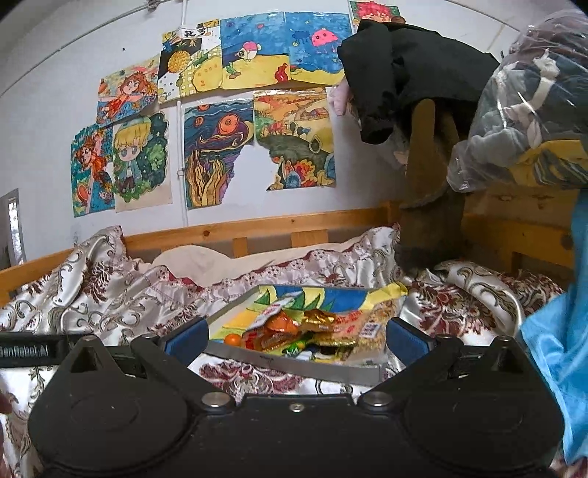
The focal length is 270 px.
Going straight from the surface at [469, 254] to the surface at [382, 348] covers 33.2 cm.
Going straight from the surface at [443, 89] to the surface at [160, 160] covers 90.9 cm.
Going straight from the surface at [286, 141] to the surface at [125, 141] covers 62.7 cm.
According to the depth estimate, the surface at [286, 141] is 88.8 cm from the camera.
